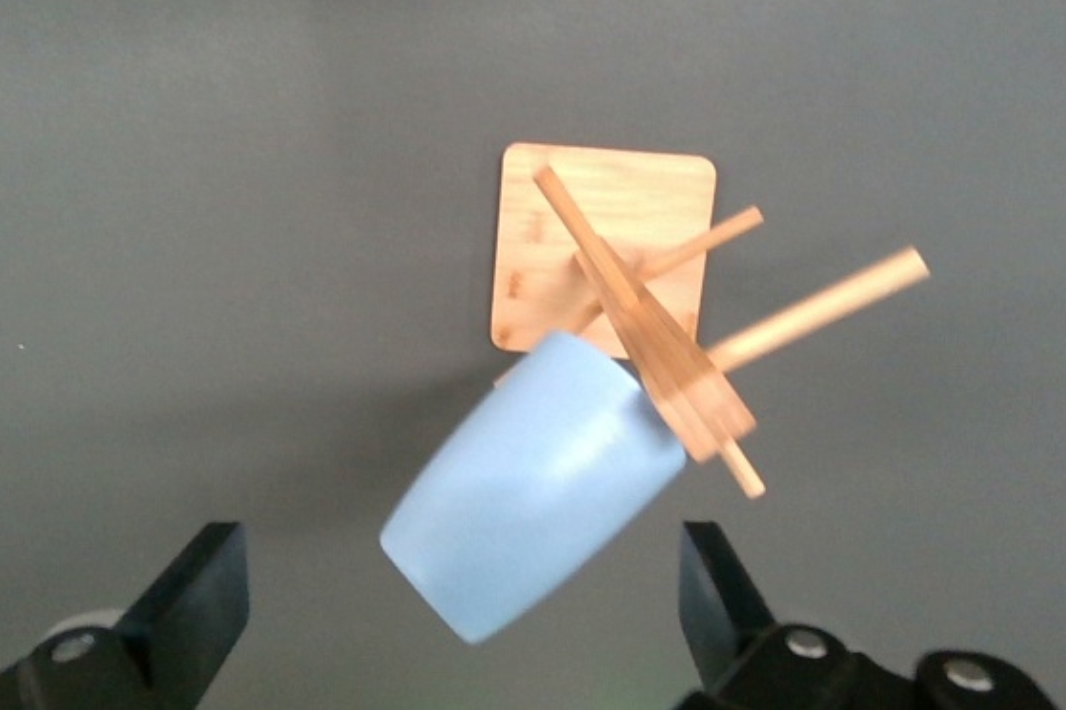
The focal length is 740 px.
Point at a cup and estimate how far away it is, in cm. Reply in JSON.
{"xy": [565, 450], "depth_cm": 26.1}
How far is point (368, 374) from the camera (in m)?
0.601
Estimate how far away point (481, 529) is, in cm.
26.0
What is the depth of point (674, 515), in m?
0.624
